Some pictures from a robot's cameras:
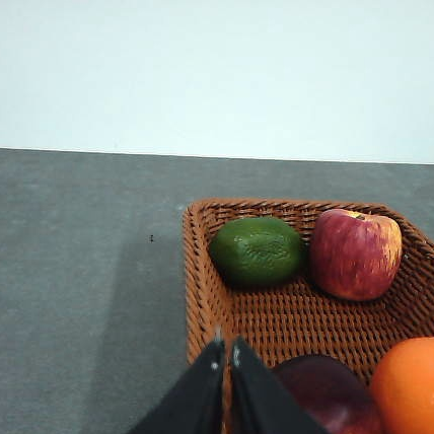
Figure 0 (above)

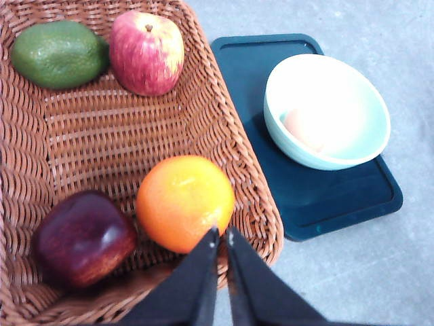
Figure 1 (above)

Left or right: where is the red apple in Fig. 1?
Left
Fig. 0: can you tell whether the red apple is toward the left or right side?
Right
